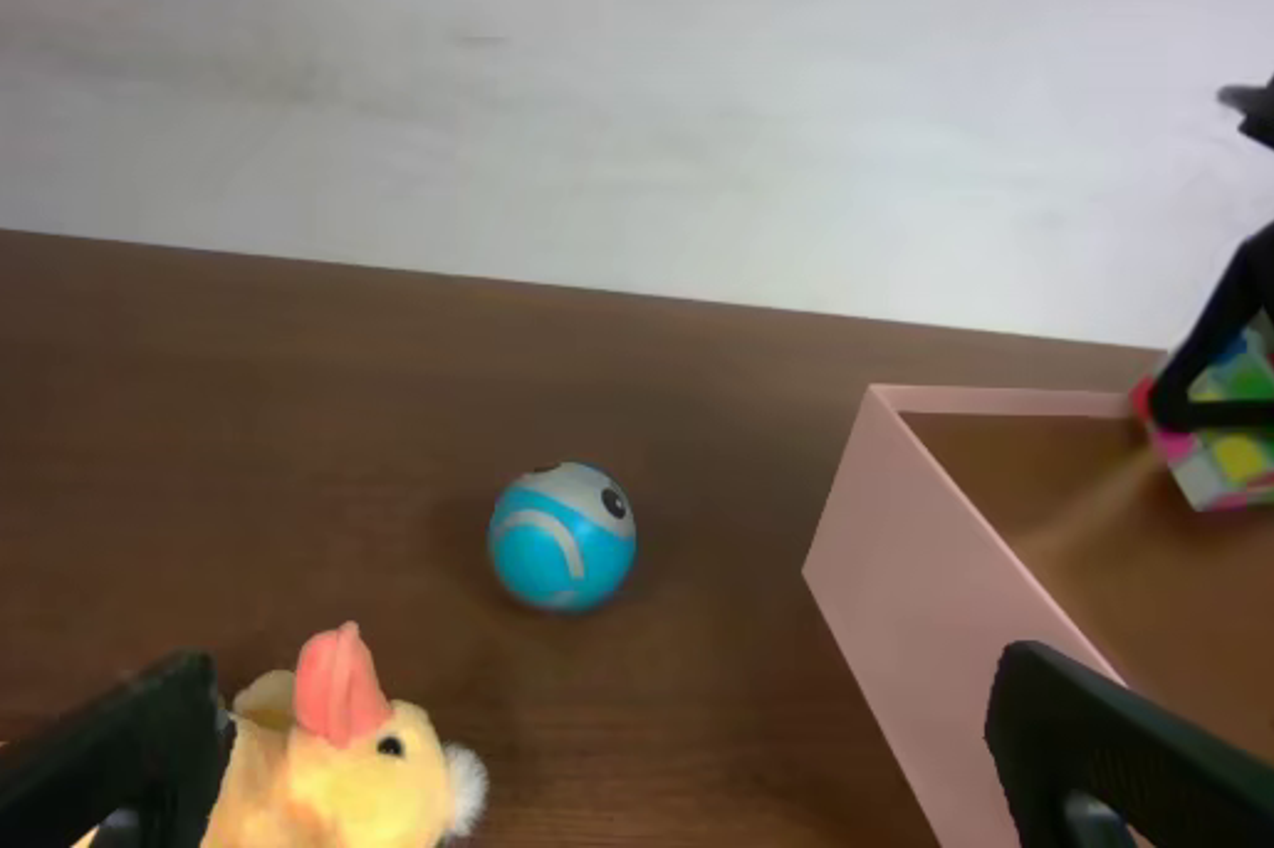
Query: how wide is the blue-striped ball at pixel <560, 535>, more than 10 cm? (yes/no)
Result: No.
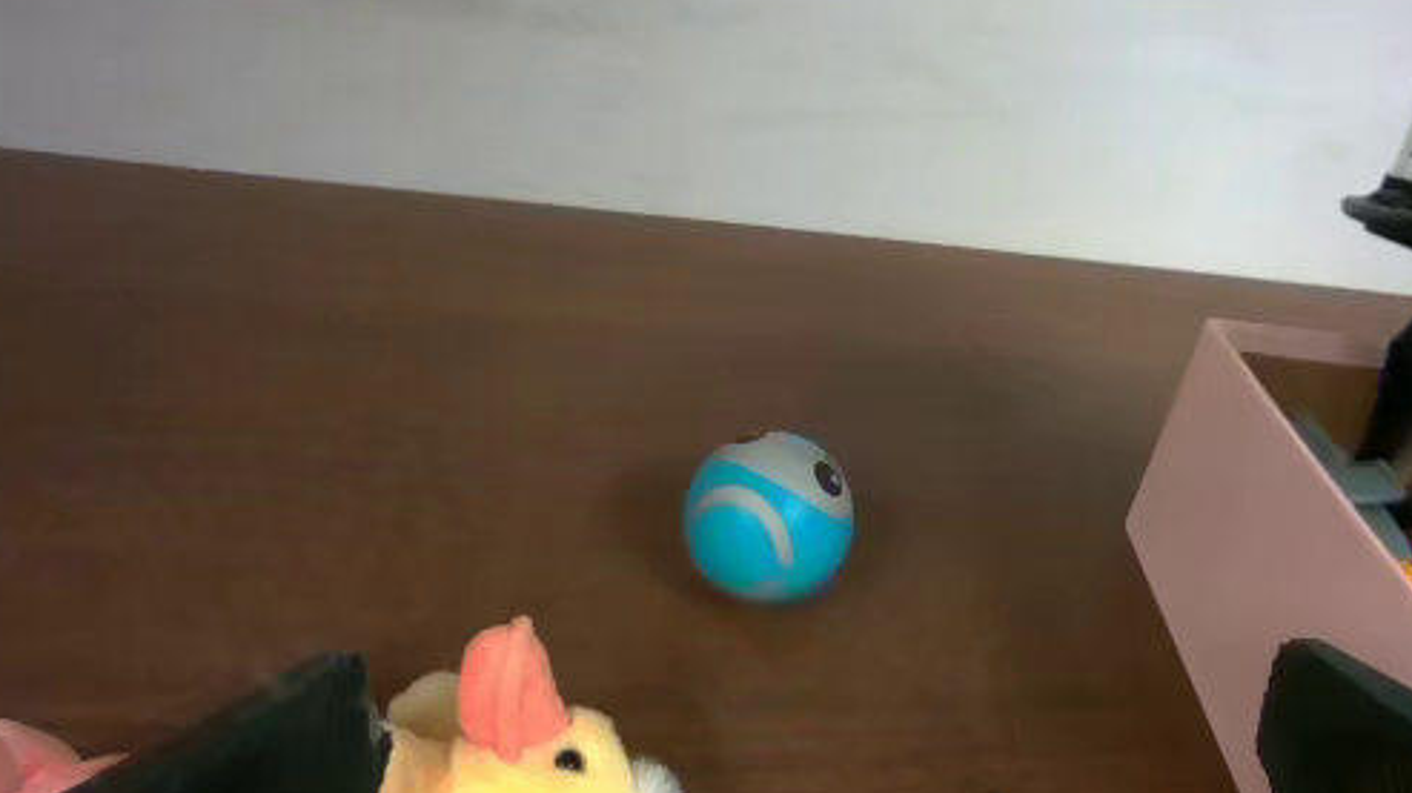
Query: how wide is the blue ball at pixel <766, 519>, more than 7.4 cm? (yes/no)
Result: No.
